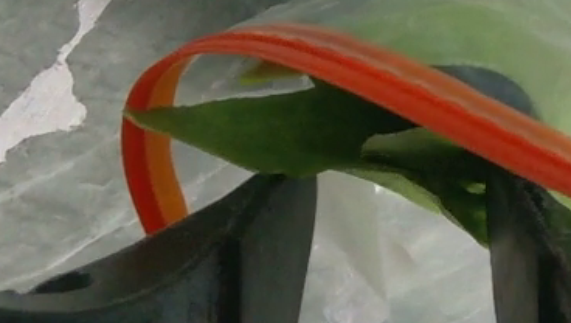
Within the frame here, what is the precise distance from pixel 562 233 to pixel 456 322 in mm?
263

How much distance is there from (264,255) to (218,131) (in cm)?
2.9

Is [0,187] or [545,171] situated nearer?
[545,171]

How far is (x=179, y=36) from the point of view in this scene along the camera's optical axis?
0.516ft

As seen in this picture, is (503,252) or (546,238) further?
(503,252)

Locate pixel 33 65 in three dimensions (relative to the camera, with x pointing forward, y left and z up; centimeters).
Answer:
(15.0, 5.1, 2.0)

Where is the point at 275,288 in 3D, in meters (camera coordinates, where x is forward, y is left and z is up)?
(0.120, 0.001, -0.021)

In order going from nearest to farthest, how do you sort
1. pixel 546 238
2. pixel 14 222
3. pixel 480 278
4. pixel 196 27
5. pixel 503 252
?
pixel 546 238 → pixel 503 252 → pixel 196 27 → pixel 14 222 → pixel 480 278

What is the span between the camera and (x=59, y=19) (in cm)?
14.4

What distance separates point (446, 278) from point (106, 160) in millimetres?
175

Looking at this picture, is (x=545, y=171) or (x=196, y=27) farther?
(x=196, y=27)

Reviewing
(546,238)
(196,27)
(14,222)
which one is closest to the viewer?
(546,238)

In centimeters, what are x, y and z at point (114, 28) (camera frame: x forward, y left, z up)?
(15.0, 3.6, 2.8)

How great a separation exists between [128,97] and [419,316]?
201mm

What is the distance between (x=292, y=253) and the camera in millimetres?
134

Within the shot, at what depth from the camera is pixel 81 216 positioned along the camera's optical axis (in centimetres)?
18.7

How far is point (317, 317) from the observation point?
273mm

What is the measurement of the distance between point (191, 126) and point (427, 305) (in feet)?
0.690

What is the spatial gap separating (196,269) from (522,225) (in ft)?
0.153

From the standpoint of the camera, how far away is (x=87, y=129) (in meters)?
0.167

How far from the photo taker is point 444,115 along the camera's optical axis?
0.107 meters

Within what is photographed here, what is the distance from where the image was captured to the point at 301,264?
144 mm

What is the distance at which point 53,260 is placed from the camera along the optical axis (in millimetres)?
194
